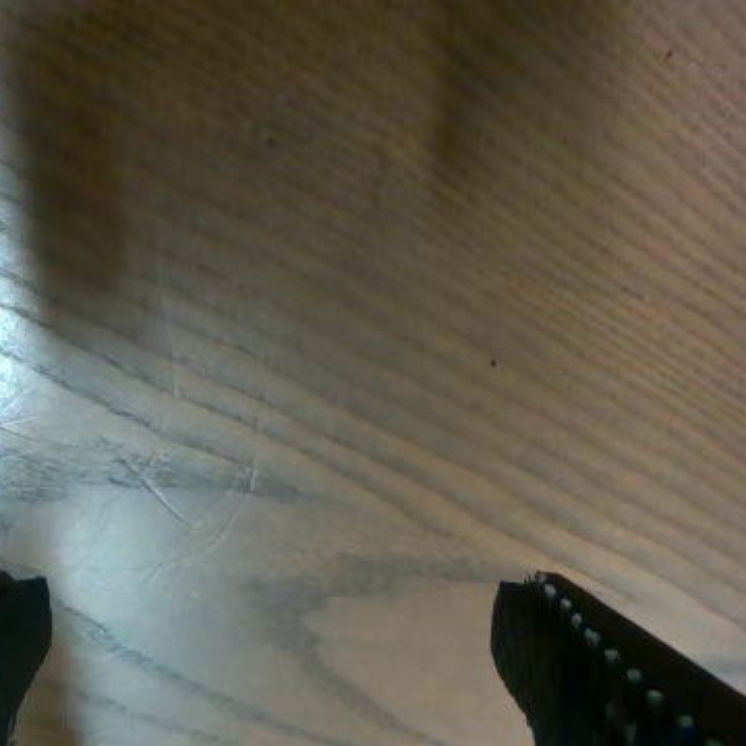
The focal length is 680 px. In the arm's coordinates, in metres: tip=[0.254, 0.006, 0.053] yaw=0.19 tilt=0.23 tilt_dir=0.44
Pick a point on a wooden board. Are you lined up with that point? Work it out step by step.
Wooden board: pixel (278, 313)
Where the gripper would land: (208, 411)
Offset right in the picture ≈ 0.016 m
Offset up in the picture ≈ 0.022 m
Picture right, in the arm's axes = (cos(yaw), sin(yaw)) = (cos(0.19), sin(0.19)) = (0.982, 0.189)
Picture up, in the arm's axes = (-sin(yaw), cos(yaw)) = (-0.189, 0.982)
Move = offset right · picture right + offset up · picture up = 0.016 · (0.982, 0.189) + 0.022 · (-0.189, 0.982) = (0.012, 0.025) m
Goal = tip + move = (0.254, 0.006) + (0.012, 0.025) = (0.266, 0.031) m
Length of the move = √(0.012² + 0.025²) = 0.028 m
Lined up (within 0.02 m)? 0.028 ≥ 0.02, so no
